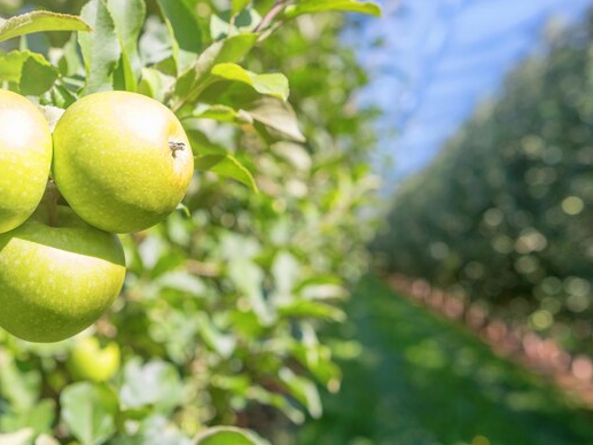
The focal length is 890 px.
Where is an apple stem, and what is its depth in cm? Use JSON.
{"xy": [52, 202], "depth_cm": 46.1}
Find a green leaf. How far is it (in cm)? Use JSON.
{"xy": [9, 30], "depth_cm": 44.1}
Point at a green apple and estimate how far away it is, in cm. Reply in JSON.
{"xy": [49, 275], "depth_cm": 43.9}
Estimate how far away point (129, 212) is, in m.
0.434
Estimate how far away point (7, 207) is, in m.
0.418
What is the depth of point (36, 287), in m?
0.439
